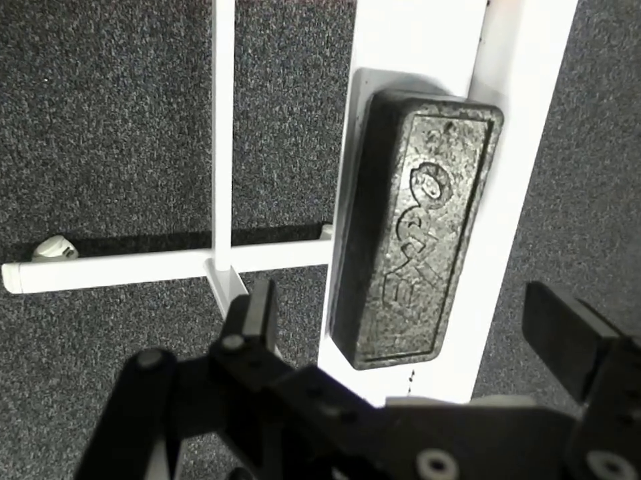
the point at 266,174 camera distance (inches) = 37
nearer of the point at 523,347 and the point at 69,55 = point at 69,55
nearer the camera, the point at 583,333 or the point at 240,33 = point at 583,333
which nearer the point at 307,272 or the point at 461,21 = point at 461,21
